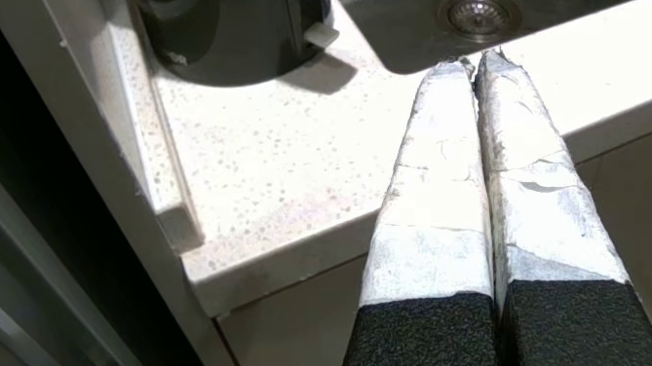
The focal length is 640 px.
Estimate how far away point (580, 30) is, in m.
0.50
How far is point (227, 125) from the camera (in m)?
0.43
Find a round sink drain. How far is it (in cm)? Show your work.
Pixel: (478, 12)
Edges: (441, 3), (519, 26)
Span in the image = √((519 - 441)² + (26 - 3)²) = 81 px
Real span ≈ 11.4 cm
Distance from the camera = focal length × real span / span in the image = 640 × 11.4 / 81 = 90.1 cm
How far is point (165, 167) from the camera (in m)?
0.35
